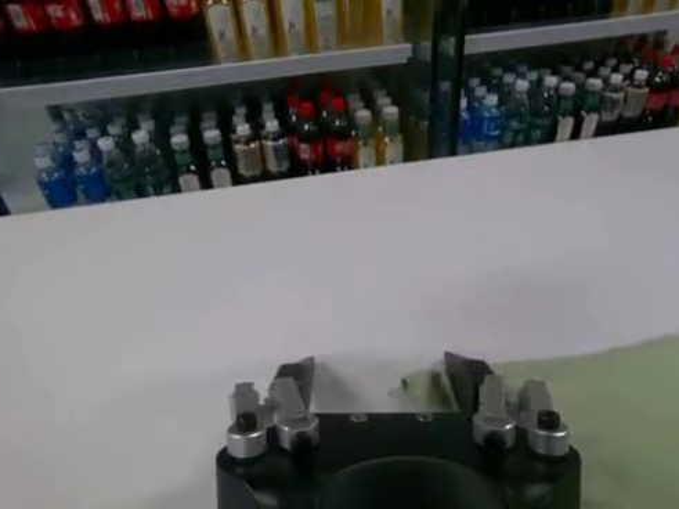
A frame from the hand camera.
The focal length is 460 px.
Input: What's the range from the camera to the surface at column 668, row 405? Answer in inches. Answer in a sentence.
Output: It's 8.0 inches away.
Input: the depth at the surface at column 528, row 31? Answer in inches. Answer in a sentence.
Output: I'd say 41.6 inches.
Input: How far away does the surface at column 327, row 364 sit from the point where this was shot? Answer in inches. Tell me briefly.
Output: Estimated at 9.4 inches.
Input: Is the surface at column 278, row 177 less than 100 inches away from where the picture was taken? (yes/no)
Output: Yes
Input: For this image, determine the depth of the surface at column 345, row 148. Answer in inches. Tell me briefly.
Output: 45.0 inches, roughly.
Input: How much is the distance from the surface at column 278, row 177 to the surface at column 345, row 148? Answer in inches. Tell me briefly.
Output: About 7.1 inches apart.
